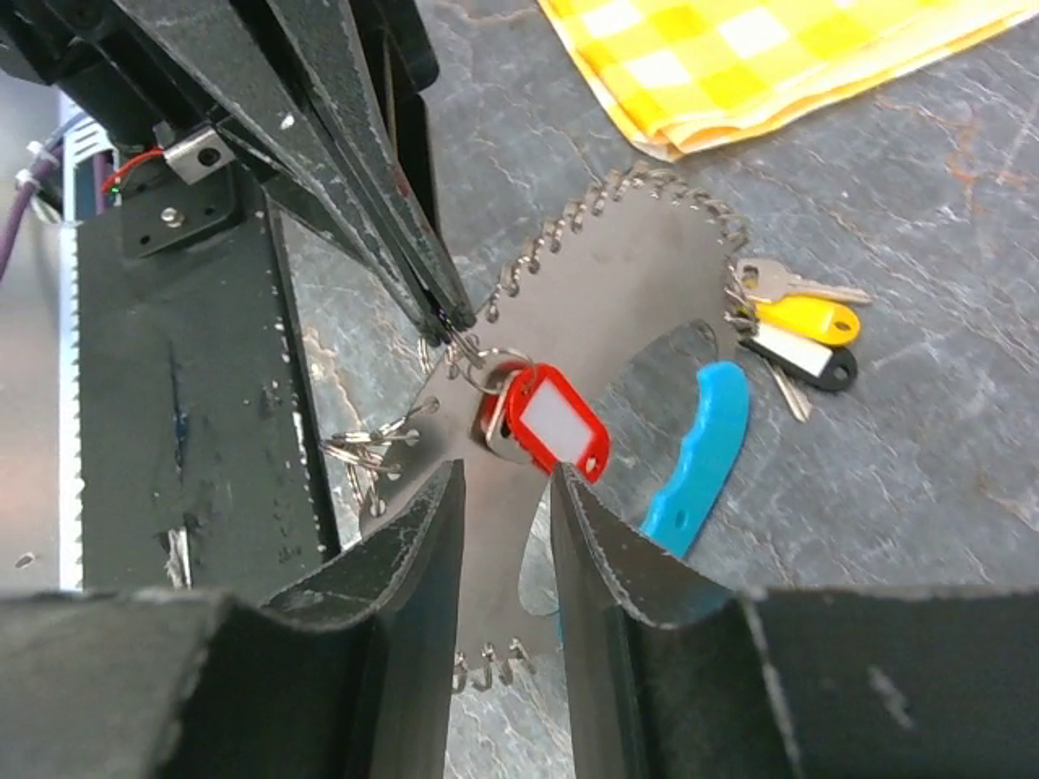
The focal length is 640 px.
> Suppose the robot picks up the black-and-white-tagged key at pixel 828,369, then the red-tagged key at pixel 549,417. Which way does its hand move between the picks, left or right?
left
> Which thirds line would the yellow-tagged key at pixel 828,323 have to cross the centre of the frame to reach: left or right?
left
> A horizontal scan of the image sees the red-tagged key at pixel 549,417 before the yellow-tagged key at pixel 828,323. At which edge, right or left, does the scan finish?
right
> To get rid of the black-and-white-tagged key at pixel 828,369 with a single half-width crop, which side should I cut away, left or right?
right
